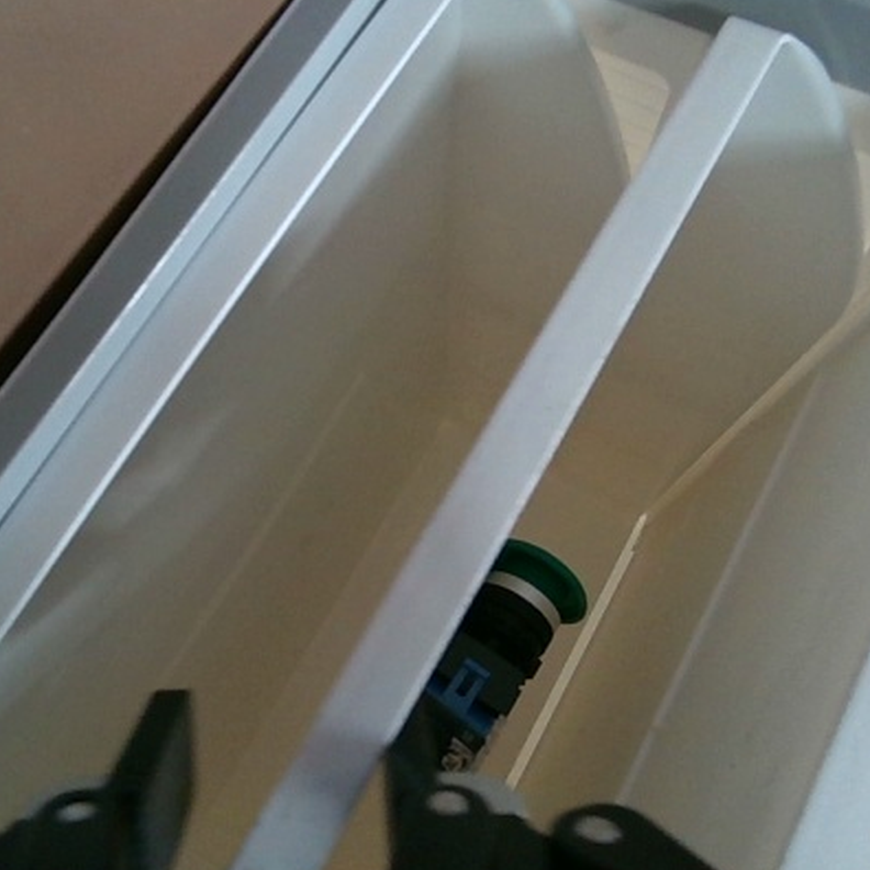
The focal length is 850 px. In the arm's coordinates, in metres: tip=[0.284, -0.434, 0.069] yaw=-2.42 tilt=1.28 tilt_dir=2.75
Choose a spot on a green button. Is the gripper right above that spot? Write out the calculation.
Green button: at (526, 605)
Going straight down, the gripper lands at: (72, 588)
Gap right in the picture ≈ 0.073 m
Gap up in the picture ≈ -0.082 m
Picture right, in the arm's axes = (cos(yaw), sin(yaw)) = (cos(-2.42), sin(-2.42)) = (-0.751, -0.661)
Picture up, in the arm's axes = (-sin(yaw), cos(yaw)) = (0.661, -0.751)
Move = gap right × picture right + gap up × picture up = 0.073 × (-0.751, -0.661) + (-0.082) × (0.661, -0.751) = (-0.109, 0.013) m
Goal = tip + move = (0.284, -0.434) + (-0.109, 0.013) = (0.175, -0.421) m
Distance to move = √((-0.109)² + 0.013²) = 0.110 m
Lined up (within 0.02 m)? 0.110 ≥ 0.02, so no
